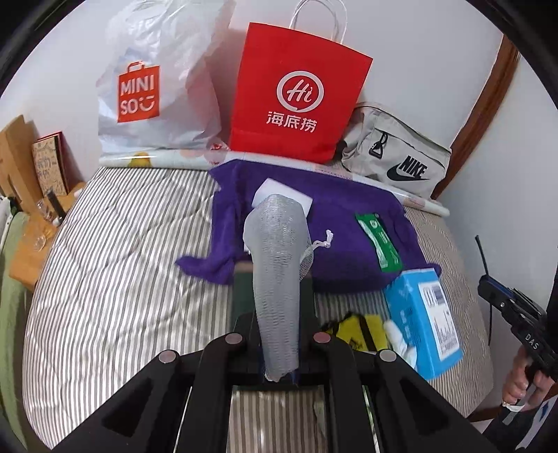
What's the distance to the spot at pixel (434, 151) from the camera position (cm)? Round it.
~41 cm.

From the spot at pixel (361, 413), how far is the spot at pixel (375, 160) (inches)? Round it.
~19 in.

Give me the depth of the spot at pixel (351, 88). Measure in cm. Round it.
~31 cm.

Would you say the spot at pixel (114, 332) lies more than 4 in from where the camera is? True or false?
True.

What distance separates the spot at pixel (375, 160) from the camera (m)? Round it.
~0.42 m.

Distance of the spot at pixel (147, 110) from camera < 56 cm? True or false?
True.

